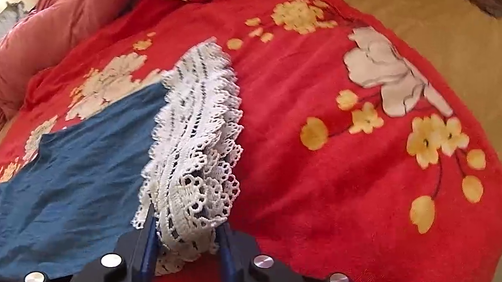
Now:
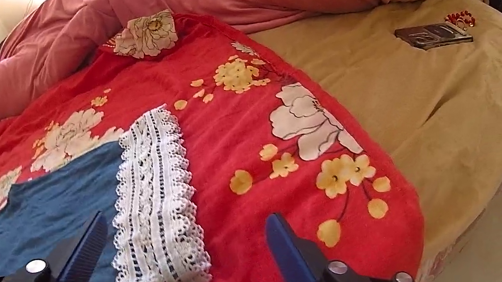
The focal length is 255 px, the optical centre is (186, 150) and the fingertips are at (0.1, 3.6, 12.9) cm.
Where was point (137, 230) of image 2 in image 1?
[170, 180]
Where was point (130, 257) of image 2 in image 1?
[163, 213]
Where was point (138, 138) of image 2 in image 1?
[184, 77]
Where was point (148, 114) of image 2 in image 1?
[195, 50]
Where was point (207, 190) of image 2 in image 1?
[271, 140]
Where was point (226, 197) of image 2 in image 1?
[295, 151]
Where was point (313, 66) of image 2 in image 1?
[385, 12]
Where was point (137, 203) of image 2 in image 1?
[174, 148]
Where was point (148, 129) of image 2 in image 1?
[194, 65]
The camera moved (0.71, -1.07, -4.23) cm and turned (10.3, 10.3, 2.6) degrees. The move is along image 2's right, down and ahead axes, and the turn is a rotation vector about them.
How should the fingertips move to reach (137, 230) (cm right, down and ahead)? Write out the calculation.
Match in image 1: (170, 180)
Lens distortion: too large to triangulate
Depth ≈ 17.4 cm
Right of the camera ≈ -3.6 cm
Down from the camera ≈ 5.8 cm
From the fingertips = (right, down, depth) − fingertips = (-3.6, 5.8, 17.4) − (0.1, 3.6, 12.9) = (-3.7, 2.2, 4.5) cm
Is that point where the fingertips would close? no
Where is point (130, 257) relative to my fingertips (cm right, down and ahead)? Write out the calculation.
Match in image 1: (163, 213)
Lens distortion: too large to triangulate
Depth ≈ 16.0 cm
Right of the camera ≈ -3.8 cm
Down from the camera ≈ 7.4 cm
From the fingertips = (right, down, depth) − fingertips = (-3.8, 7.4, 16.0) − (0.1, 3.6, 12.9) = (-3.9, 3.8, 3.1) cm
Is that point where the fingertips would close? no
